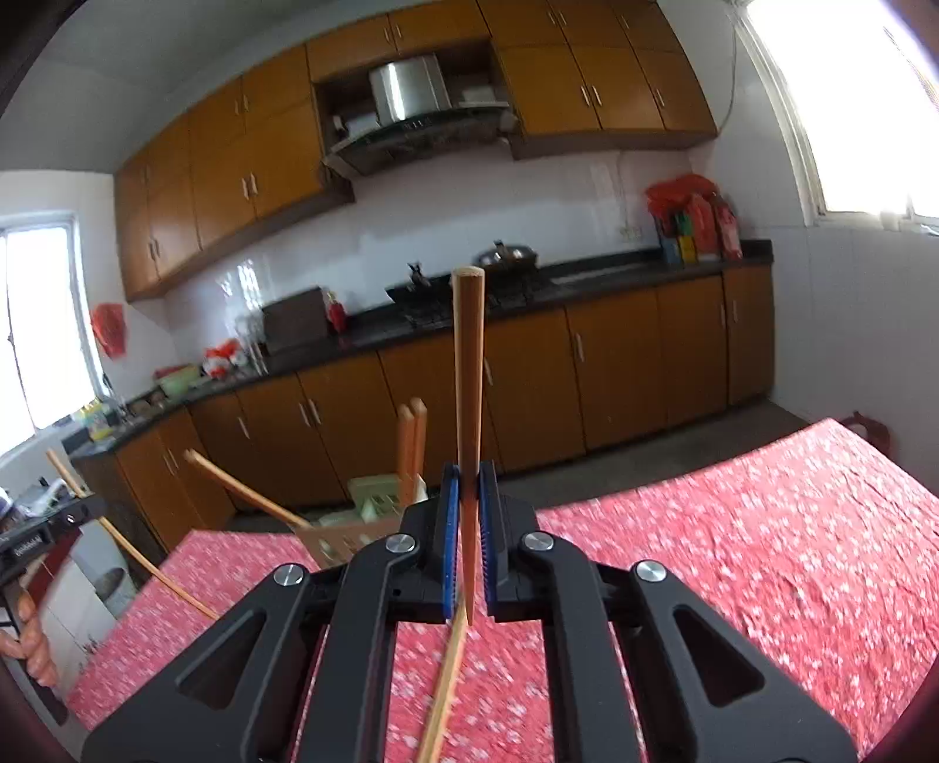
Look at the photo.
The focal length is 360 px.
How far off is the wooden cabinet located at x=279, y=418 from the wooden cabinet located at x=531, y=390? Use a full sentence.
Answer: A straight line from the wooden cabinet located at x=531, y=390 to the wooden cabinet located at x=279, y=418 would be 113.5 cm long.
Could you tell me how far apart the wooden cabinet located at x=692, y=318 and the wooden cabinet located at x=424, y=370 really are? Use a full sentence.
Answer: The wooden cabinet located at x=424, y=370 lies at a distance from the wooden cabinet located at x=692, y=318 of about 118.8 cm.
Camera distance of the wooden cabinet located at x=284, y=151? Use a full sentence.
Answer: The camera is separated from the wooden cabinet located at x=284, y=151 by 131.9 cm.
